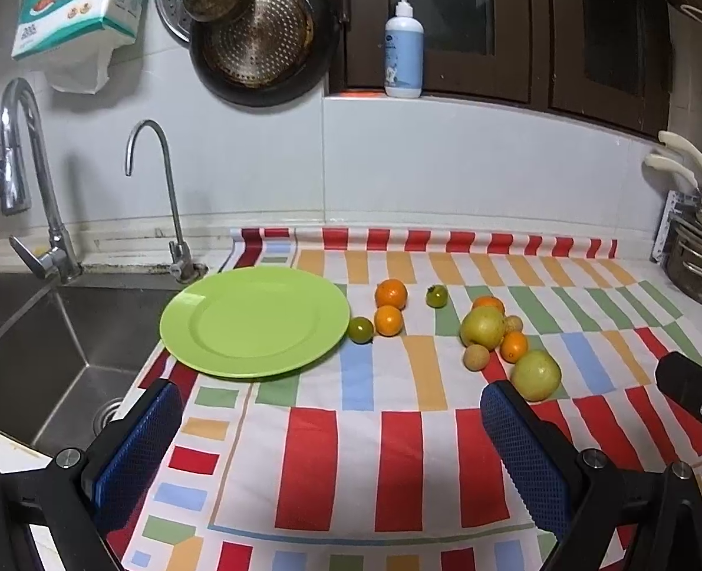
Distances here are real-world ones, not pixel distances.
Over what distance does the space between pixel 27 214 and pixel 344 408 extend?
0.826m

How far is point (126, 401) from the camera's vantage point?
29.9 cm

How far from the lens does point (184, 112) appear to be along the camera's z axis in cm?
49.7

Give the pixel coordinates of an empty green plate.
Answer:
(254, 322)

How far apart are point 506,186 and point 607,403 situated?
0.394 meters

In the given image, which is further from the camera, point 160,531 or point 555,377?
point 555,377

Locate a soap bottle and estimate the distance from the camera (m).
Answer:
(404, 49), 0.459 m

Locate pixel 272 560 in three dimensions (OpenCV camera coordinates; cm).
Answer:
(-4.9, 18.3, 18.5)

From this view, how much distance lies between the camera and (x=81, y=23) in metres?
0.299

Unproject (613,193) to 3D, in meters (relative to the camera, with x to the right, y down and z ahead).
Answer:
(0.517, -0.175, 0.555)

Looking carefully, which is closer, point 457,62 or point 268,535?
point 268,535

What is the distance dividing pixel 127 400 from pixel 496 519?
1.139 feet

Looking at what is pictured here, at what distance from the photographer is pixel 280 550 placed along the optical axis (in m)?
0.193

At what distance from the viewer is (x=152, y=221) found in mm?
589

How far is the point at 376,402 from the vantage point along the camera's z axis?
317 mm

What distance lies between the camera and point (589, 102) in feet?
1.737

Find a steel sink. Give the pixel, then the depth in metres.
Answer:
[29,350], 0.444 metres

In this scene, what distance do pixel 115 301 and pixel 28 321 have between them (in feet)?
0.605

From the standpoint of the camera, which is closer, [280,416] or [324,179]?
[280,416]

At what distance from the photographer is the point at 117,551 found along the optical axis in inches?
6.49
